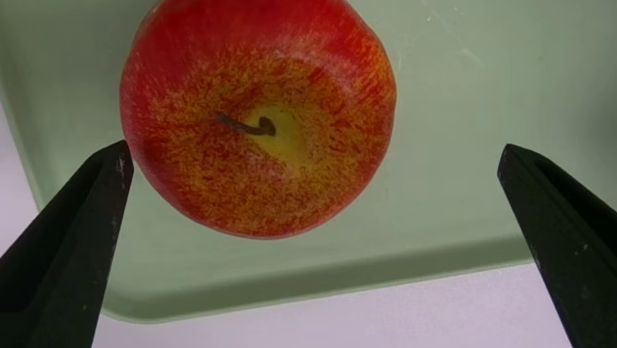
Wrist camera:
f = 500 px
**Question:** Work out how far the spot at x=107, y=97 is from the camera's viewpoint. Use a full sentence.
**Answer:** From the viewpoint of this photo, the spot at x=107, y=97 is 18.1 centimetres away.

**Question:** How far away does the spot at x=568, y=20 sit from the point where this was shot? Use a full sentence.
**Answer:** The distance from the camera to the spot at x=568, y=20 is 19.7 centimetres.

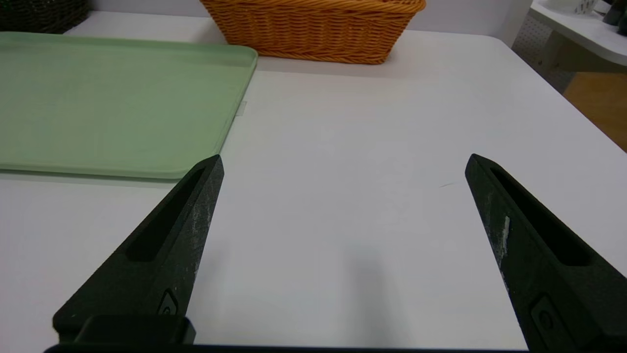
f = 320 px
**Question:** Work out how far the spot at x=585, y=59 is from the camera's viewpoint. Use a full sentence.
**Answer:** From the viewpoint of this photo, the spot at x=585, y=59 is 76.7 centimetres away.

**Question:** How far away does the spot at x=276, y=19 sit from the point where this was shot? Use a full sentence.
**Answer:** The distance from the camera to the spot at x=276, y=19 is 39.7 centimetres.

